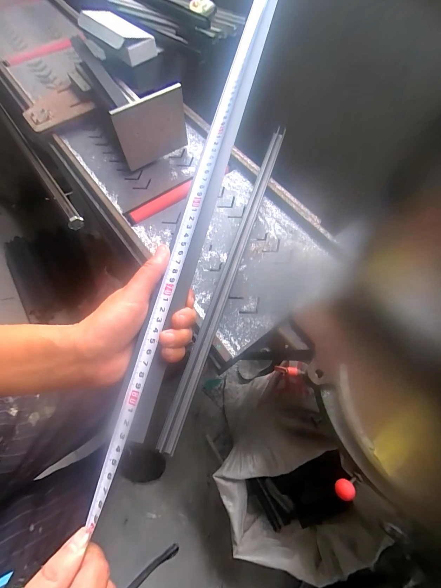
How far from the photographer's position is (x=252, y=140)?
0.973 m

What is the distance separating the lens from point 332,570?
0.682 m

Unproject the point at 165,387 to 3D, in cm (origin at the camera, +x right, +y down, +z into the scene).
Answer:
(-22.1, 37.5, 107.4)

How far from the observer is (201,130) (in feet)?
2.700

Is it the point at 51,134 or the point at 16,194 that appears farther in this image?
the point at 16,194

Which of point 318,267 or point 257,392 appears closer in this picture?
point 318,267

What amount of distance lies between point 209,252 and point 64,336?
0.441 meters

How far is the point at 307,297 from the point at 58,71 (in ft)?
3.815

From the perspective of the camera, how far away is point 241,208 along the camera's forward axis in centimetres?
69.4

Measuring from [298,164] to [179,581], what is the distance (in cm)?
156.9

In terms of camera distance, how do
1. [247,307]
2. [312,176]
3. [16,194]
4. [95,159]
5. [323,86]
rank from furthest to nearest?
[16,194]
[312,176]
[323,86]
[95,159]
[247,307]

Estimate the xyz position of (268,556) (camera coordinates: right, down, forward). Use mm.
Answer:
(127, 696, 715)

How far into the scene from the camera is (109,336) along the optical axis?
0.222 meters

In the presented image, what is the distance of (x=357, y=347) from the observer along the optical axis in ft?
1.787

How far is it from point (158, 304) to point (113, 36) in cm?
91.4

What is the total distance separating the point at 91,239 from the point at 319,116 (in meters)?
1.193

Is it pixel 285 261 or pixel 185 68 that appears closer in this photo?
pixel 285 261

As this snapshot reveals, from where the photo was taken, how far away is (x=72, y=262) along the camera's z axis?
1484mm

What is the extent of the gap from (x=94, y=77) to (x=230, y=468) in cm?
116.4

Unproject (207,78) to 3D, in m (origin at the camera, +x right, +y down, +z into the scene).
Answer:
(-0.043, -0.705, 0.882)

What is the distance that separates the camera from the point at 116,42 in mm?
753

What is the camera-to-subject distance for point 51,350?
8.63 inches

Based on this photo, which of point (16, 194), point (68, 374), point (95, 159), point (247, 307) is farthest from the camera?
point (16, 194)
